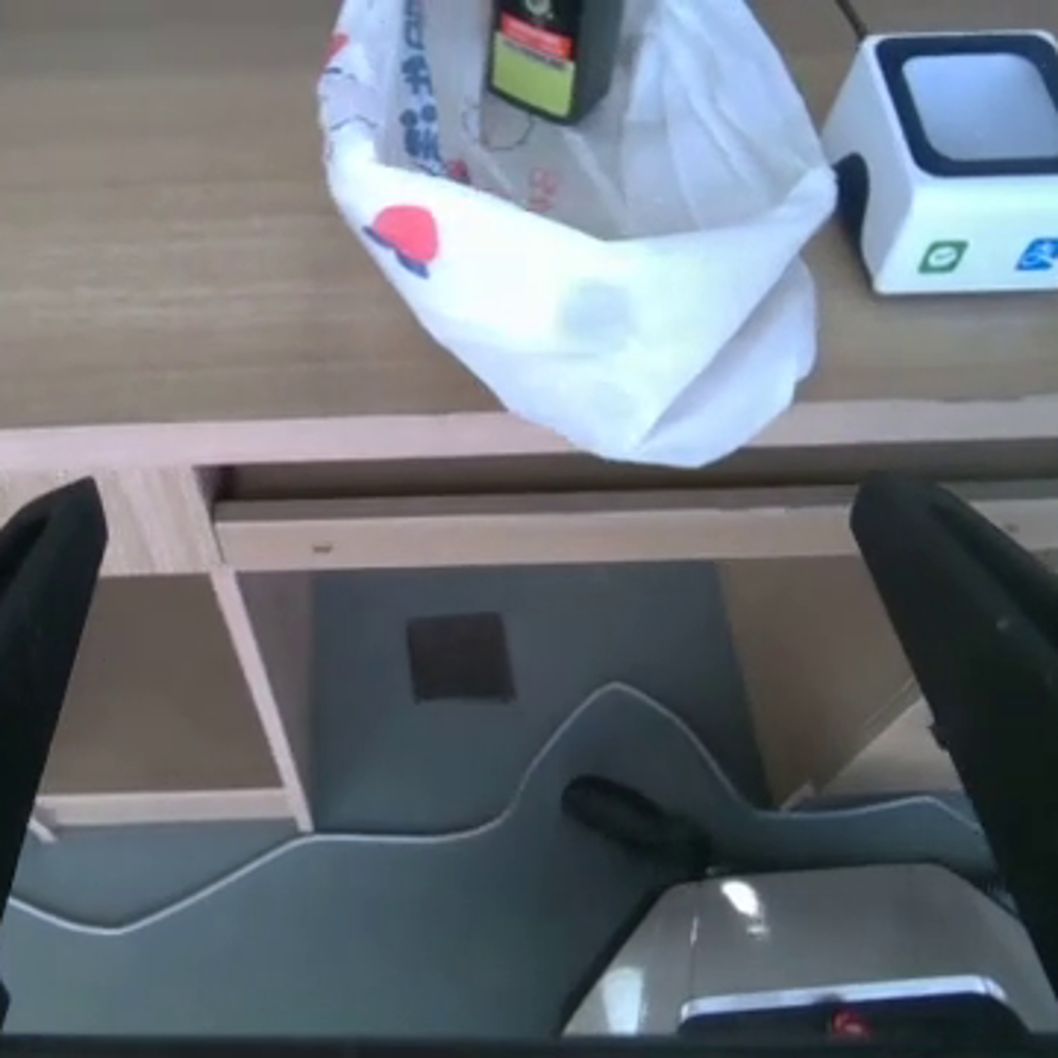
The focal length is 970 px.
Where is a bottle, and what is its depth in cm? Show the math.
Position in the image: (545, 77)
Endpoints: (489, 61), (615, 61)
Size in the image = 615 - 489 = 126 px
Physical size ≈ 6.6 cm
Depth = focal length · physical size / size in the image = 970 · 6.6 / 126 = 50.8 cm
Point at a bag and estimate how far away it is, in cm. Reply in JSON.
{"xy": [592, 245], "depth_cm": 34.1}
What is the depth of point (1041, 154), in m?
0.420
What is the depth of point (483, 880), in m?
1.005
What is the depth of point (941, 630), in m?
0.110
